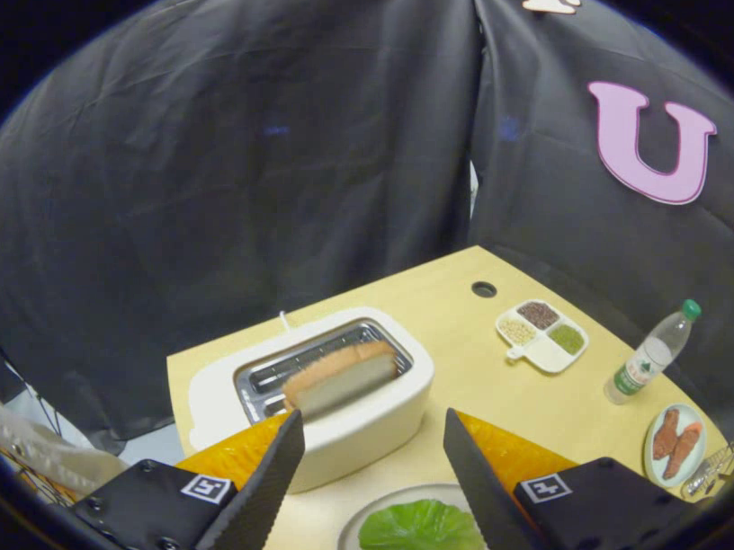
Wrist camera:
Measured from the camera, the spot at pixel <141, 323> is 23.2 inches away.
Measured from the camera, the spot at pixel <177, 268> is 22.8 inches away.
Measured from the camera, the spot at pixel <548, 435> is 11.1 inches away.
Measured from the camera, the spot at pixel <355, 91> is 21.0 inches away.
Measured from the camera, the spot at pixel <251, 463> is 3.1 inches away.
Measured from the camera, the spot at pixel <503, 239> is 28.8 inches away.
